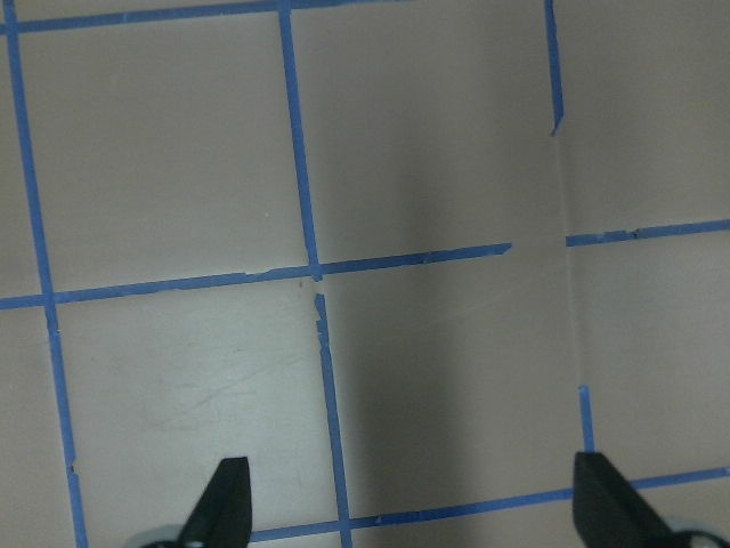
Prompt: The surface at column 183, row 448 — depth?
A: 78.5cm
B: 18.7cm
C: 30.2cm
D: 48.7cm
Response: D

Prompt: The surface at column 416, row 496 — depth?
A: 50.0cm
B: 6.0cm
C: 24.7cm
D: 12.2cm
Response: A

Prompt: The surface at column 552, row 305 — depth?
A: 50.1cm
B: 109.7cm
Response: A

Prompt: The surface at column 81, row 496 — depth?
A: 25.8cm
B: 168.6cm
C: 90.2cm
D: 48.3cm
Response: D

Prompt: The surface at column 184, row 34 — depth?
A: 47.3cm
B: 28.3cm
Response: A

